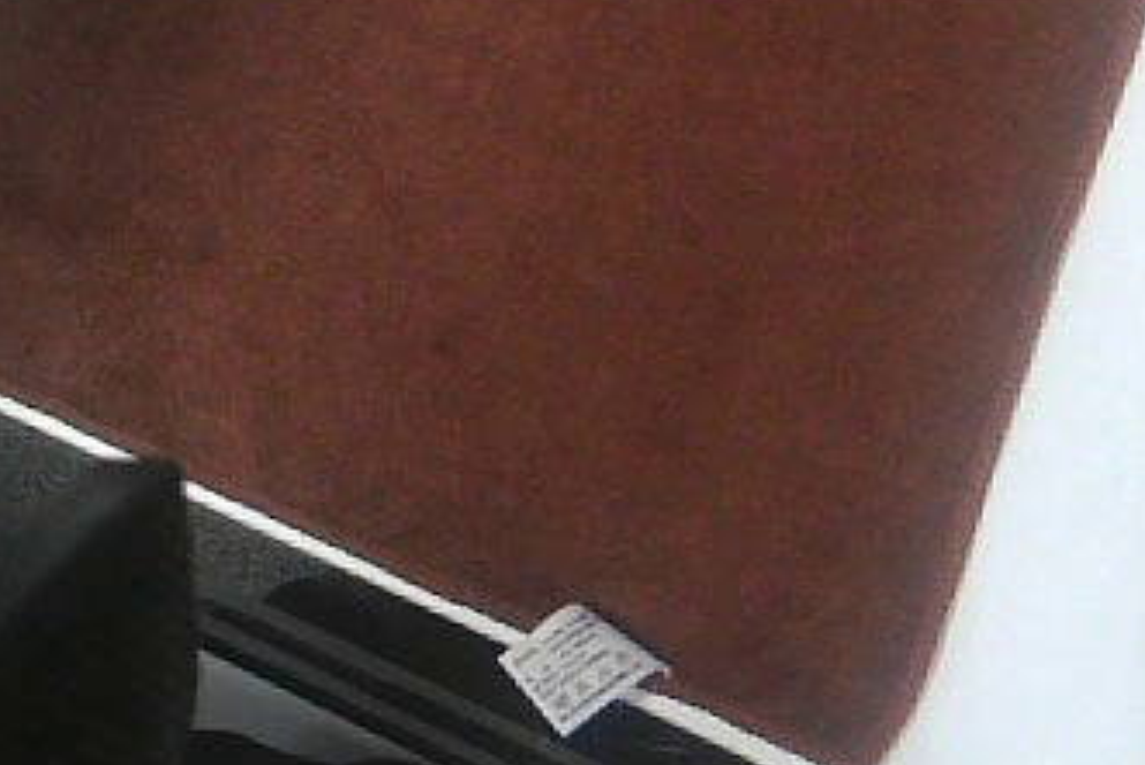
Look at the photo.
Grasp planning: width of the small white tag at (579, 662)?
[1] 0.01 m [2] 0.11 m [3] 0.06 m [4] 0.03 m
4
